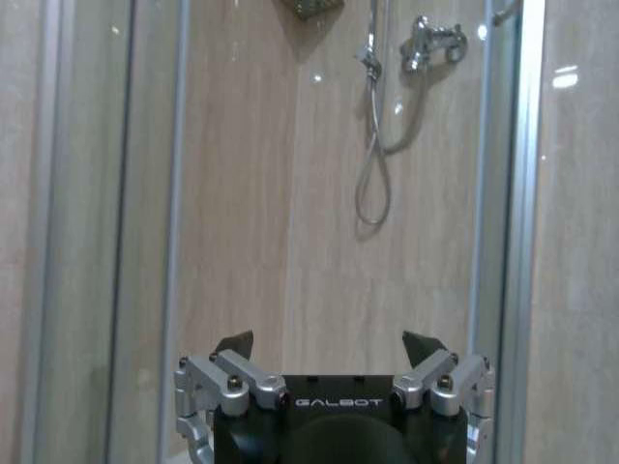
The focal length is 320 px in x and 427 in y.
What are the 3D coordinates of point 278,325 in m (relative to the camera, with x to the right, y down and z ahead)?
(-0.139, 0.273, 1.283)

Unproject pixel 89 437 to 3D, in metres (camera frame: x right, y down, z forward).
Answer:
(-0.532, 0.362, 0.746)

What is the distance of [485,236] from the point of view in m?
0.545

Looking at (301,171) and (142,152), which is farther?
(301,171)

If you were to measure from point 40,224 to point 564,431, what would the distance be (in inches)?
51.71

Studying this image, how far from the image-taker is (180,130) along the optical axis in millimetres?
936

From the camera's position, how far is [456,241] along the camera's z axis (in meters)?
0.982

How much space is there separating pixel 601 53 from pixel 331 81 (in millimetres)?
824

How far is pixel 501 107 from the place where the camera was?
55.6cm

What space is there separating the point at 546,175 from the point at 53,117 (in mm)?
1226

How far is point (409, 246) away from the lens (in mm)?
1060

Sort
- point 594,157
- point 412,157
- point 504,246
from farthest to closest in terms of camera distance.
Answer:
point 412,157, point 594,157, point 504,246

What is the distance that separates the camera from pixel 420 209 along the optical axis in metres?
1.050

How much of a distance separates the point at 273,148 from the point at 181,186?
41.4 centimetres

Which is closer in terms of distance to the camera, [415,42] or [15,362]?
[15,362]

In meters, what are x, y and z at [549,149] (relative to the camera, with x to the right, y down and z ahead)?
(0.659, -0.180, 0.865)

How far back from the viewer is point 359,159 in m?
1.183

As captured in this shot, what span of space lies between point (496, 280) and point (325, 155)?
32.36 inches

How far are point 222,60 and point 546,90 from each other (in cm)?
98.8

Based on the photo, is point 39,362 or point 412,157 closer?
point 39,362

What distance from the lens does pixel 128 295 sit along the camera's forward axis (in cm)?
82.8

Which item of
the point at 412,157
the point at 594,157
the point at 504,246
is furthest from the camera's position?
the point at 412,157

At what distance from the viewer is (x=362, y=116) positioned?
3.908 ft
